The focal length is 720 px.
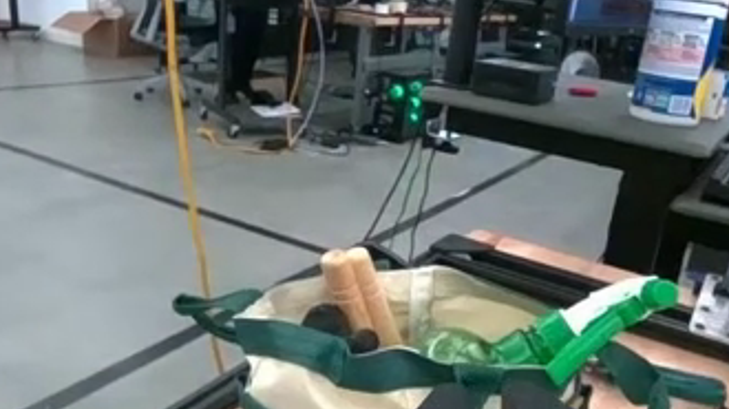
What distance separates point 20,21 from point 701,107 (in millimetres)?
6633

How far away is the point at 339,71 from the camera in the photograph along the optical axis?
5.024 metres

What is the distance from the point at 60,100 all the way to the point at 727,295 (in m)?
4.843

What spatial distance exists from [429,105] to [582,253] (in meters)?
2.222

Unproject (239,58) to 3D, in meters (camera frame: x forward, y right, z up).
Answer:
(4.704, -0.780, 0.909)

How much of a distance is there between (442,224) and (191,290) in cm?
128.5

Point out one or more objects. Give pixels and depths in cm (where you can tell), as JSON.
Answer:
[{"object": "wooden tool handle", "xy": [356, 297], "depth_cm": 41.0}, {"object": "green spray bottle", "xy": [586, 328]}]

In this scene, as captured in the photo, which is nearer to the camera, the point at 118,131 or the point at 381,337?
the point at 381,337

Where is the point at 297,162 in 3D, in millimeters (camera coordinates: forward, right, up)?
(4273, -386, 236)

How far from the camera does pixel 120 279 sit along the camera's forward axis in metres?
2.586

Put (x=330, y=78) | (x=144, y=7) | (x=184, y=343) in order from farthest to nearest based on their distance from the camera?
1. (x=144, y=7)
2. (x=330, y=78)
3. (x=184, y=343)

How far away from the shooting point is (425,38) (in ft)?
17.604

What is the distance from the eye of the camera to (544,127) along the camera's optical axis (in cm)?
107.6

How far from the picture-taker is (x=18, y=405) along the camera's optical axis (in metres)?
1.850

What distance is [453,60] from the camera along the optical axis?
3.905ft

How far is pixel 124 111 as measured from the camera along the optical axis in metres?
4.863

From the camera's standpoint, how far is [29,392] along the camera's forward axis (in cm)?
190.6

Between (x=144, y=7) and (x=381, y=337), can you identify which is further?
(x=144, y=7)
